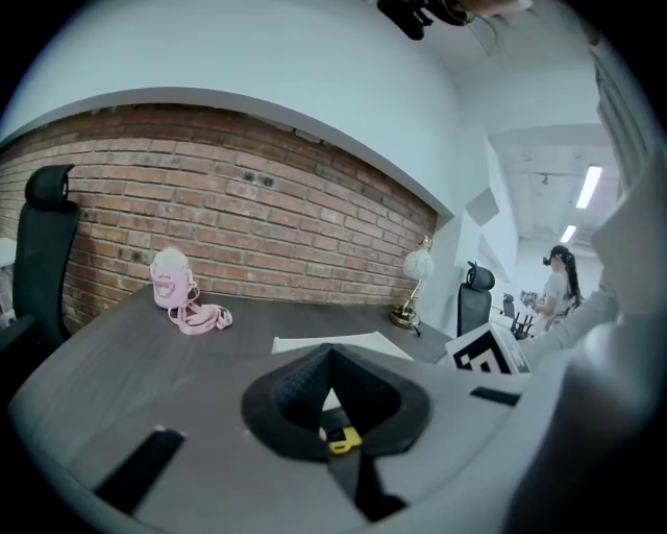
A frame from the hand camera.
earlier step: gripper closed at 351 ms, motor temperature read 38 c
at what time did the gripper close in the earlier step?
the gripper closed at 351 ms.
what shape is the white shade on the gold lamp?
it's round, like a ball.
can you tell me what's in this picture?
it's a fisheye view of a dark desk against a wall, with a small pink bag and a gold lamp on it, black office chairs nearby, and a person with a ponytail in the background.
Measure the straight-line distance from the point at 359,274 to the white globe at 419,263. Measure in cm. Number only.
29
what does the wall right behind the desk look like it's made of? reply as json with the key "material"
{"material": "brick"}
